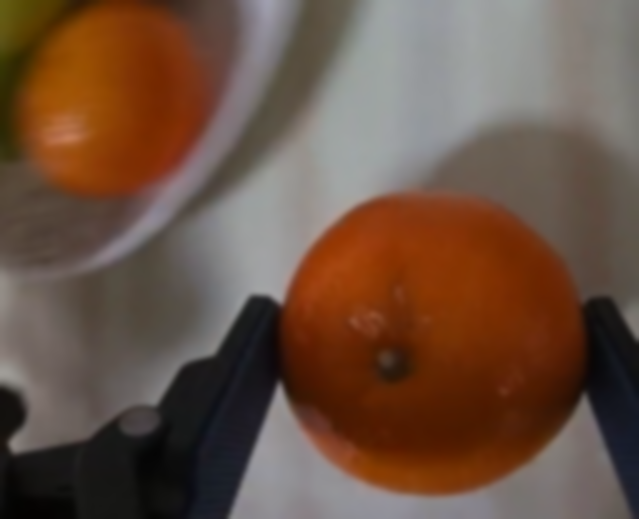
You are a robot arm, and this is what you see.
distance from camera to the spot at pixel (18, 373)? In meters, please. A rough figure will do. 0.22 metres
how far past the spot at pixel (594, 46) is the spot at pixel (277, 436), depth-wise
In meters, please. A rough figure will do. 0.04 metres
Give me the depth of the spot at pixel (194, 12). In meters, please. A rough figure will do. 0.18 metres
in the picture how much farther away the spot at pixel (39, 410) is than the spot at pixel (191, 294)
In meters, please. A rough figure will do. 0.03 metres
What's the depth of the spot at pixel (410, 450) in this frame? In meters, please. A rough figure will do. 0.09 metres
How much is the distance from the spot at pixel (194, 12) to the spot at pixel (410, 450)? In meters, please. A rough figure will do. 0.15 metres
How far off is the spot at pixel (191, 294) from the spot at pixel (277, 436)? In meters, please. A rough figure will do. 0.05 metres
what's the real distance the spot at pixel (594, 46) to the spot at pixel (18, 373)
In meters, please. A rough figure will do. 0.24 metres
